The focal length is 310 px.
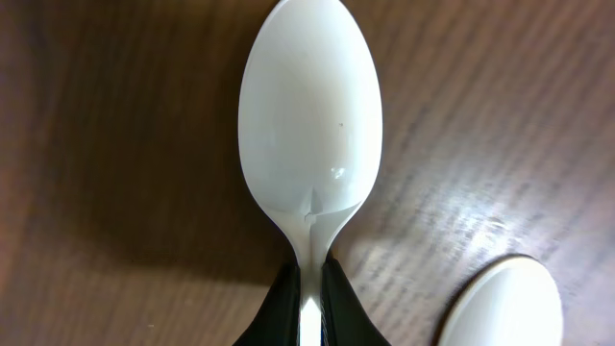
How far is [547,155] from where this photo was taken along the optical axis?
3.25 inches

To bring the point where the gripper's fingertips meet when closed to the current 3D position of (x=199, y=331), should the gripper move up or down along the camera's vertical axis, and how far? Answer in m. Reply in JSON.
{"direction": "down", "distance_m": 0.020}

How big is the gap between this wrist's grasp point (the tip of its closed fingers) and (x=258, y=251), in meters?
0.017

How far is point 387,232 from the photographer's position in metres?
0.092

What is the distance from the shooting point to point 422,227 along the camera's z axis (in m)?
0.090

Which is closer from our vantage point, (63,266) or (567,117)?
(567,117)

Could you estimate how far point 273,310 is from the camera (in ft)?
0.211

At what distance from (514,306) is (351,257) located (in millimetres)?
51

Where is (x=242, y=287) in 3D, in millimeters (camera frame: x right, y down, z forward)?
(-20, 38, 101)

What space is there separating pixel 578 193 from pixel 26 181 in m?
0.160

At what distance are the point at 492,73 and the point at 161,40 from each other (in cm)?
8.4

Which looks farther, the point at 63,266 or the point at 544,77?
the point at 63,266

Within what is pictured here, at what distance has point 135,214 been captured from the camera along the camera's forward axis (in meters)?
0.095

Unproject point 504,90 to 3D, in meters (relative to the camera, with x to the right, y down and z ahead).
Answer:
(0.051, -0.020, 0.078)

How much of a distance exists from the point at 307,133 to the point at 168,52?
0.041m

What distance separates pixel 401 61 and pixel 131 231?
0.093m

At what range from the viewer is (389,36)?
76mm

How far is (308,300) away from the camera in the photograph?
88mm

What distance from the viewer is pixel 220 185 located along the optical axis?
90 mm

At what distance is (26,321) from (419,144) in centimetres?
14.5

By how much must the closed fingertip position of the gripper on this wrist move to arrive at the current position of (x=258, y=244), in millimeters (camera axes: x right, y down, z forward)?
(-14, -12, 1)

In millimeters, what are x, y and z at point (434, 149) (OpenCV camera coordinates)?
(35, -6, 84)

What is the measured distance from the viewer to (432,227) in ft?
0.296

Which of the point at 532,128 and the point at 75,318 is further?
the point at 75,318

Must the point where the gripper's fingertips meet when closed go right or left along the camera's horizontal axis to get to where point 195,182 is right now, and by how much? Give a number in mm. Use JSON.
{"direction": "left", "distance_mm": 31}
